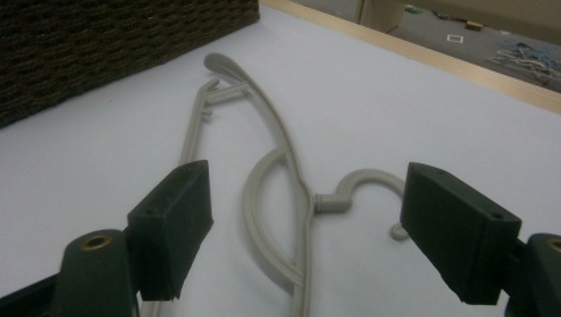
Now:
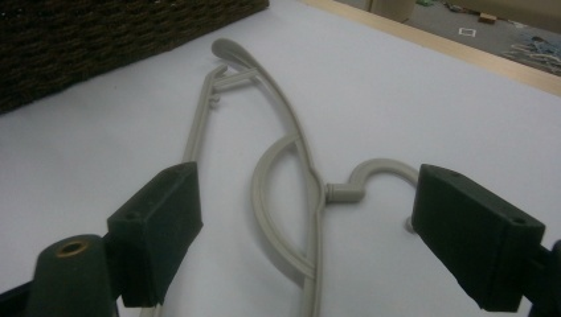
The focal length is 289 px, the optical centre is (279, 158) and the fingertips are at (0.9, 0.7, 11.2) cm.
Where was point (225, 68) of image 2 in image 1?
[217, 81]
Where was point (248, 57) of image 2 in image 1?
[239, 71]
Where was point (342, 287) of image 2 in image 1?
[330, 294]
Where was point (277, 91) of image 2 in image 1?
[267, 104]
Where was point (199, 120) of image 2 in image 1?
[192, 134]
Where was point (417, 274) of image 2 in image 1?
[402, 280]
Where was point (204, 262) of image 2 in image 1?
[199, 272]
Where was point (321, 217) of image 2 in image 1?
[310, 227]
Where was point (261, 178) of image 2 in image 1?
[252, 190]
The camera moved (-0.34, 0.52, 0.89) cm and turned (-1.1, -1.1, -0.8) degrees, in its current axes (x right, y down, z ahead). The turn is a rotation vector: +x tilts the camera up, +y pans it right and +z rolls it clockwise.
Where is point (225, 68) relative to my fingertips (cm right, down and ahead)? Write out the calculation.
Same point in image 1: (217, 81)
Lens distortion: small
Without the rotation = (217, 81) rotated by (1.1, 1.1, 0.8) degrees = (224, 75)
Parallax in y = 75 − 68 = 7 px, too small to triangulate
Depth ≈ 31.8 cm
Right of the camera = (x − centre x) × depth / focal length = (225 − 279) × 31.8 / 289 = -5.9 cm
Down from the camera = (y − centre y) × depth / focal length = (68 − 158) × 31.8 / 289 = -9.9 cm
From the fingertips = (right, down, depth) − fingertips = (-5.9, -9.9, 31.8) − (0.9, 0.7, 11.2) = (-6.8, -10.6, 20.6) cm
Between the fingers? no
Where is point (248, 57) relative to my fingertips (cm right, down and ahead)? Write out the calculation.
Same point in image 1: (239, 71)
Lens distortion: small
Without the rotation = (239, 71) rotated by (1.1, 1.1, 0.8) degrees = (246, 65)
Parallax in y = 65 − 57 = 8 px, too small to triangulate
Depth ≈ 32.0 cm
Right of the camera = (x − centre x) × depth / focal length = (248 − 279) × 32.0 / 289 = -3.4 cm
Down from the camera = (y − centre y) × depth / focal length = (57 − 158) × 32.0 / 289 = -11.2 cm
From the fingertips = (right, down, depth) − fingertips = (-3.4, -11.2, 32.0) − (0.9, 0.7, 11.2) = (-4.3, -11.9, 20.8) cm
Between the fingers? no
